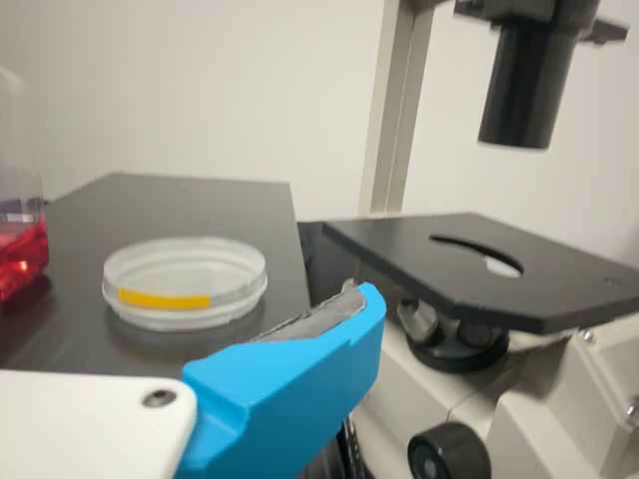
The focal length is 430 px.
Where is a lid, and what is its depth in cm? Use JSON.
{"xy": [174, 283], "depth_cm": 28.0}
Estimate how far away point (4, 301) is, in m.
0.248
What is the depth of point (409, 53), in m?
0.380
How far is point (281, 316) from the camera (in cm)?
25.3
